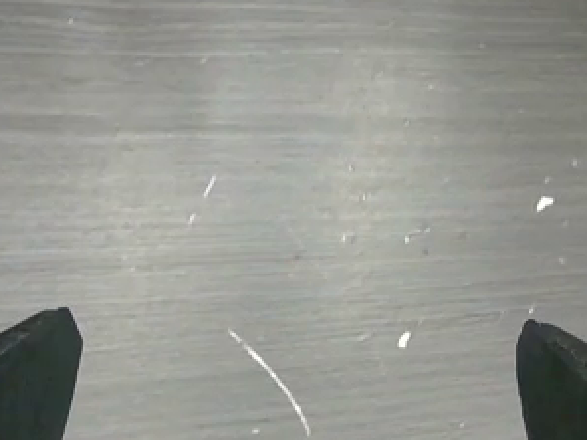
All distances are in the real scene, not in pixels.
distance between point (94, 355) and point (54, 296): 36 mm.
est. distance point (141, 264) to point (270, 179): 73 mm.
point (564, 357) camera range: 122 mm.
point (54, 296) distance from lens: 357 mm.
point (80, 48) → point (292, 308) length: 160 mm.
